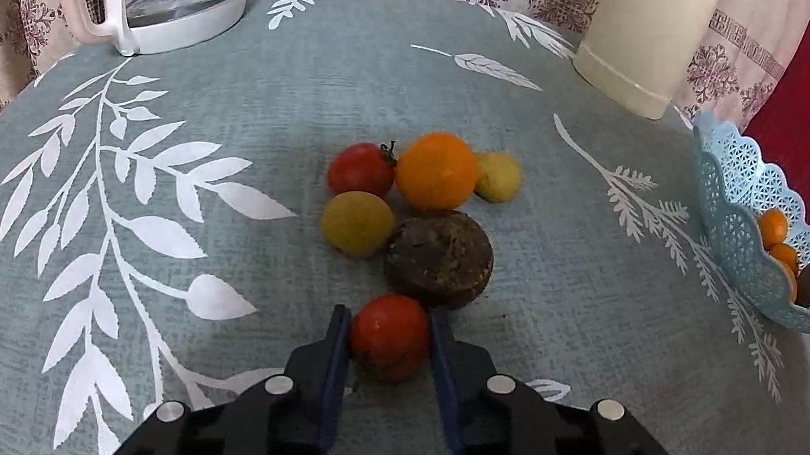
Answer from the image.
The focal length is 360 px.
If the camera may only move in a straight line, which of the small yellow fruit near (x=498, y=177) or the small red tomato near (x=389, y=335) is the longer trip to bump? Answer in JSON.
Answer: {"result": "the small yellow fruit"}
To set a block down between the small yellow fruit near (x=498, y=177) and the yellow-green round fruit near (x=357, y=223) in the image, which side of the yellow-green round fruit near (x=357, y=223) should it go on, right or left? Answer in JSON.
Answer: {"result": "right"}
If the arms must not cross, with one working from the image's left and the other from its right, which object goes to the right arm, the yellow-green round fruit near (x=357, y=223) or the small yellow fruit near (x=498, y=177)? Answer in JSON.
Answer: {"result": "the small yellow fruit"}
